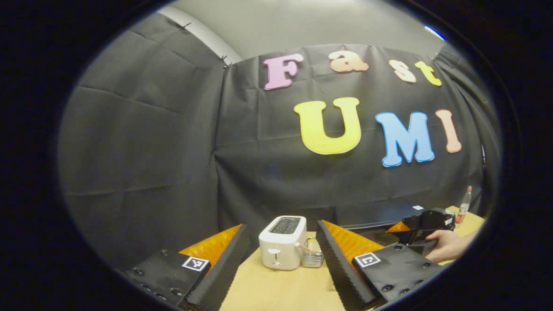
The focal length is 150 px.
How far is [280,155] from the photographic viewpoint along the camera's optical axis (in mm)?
767

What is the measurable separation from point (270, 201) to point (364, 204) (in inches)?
19.33

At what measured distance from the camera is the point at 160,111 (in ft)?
1.732

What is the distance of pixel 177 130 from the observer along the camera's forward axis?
62.4 centimetres

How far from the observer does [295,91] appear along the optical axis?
849 mm

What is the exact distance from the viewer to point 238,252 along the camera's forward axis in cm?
10.0

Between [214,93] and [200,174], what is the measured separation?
2.219ft

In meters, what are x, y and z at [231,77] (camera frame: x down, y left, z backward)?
(-0.746, 0.379, -1.059)

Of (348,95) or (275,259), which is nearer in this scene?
(275,259)

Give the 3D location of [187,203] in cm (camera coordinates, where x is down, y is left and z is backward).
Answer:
(25.7, 42.5, -58.9)

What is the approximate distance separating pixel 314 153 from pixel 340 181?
0.670 feet

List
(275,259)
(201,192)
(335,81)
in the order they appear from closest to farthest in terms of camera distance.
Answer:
(275,259) → (201,192) → (335,81)

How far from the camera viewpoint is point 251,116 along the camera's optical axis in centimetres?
89.7

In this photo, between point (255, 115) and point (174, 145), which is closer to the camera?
point (174, 145)

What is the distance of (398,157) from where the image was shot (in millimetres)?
570

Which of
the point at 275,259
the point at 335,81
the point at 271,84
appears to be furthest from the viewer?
the point at 271,84

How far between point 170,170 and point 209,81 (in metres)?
0.778

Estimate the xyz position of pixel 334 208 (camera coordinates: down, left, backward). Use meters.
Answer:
(0.296, -0.288, -0.658)

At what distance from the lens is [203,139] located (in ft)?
2.573

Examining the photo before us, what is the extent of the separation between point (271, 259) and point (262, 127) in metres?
0.741

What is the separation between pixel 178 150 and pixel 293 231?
2.100 ft

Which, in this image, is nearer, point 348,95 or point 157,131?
point 157,131

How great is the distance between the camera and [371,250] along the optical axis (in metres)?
0.067
